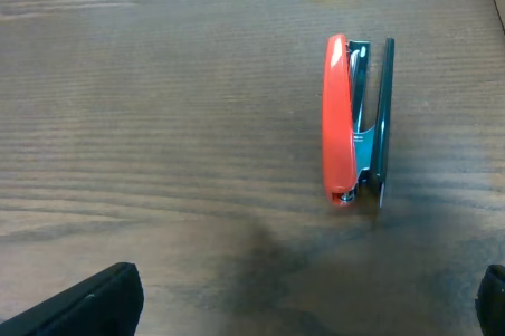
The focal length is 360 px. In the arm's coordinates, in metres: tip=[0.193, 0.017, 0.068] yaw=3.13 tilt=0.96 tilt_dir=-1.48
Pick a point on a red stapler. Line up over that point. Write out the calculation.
Red stapler: at (354, 149)
Where the gripper would land: (327, 313)
Offset right in the image ≈ 0.016 m
Offset up in the image ≈ 0.072 m
Image right, in the arm's axes = (cos(yaw), sin(yaw)) = (cos(3.13), sin(3.13)) = (-1.000, 0.012)
Image up, in the arm's axes = (-sin(yaw), cos(yaw)) = (-0.012, -1.000)
Move = offset right × image right + offset up × image up = 0.016 × (-1.000, 0.012) + 0.072 × (-0.012, -1.000) = (-0.017, -0.072) m
Target = tip + move = (0.193, 0.017) + (-0.017, -0.072) = (0.176, -0.055) m
Distance to move = √((-0.017)² + (-0.072)²) = 0.074 m
Lined up to begin with (within 0.02 m)? 0.074 ≥ 0.02, so no
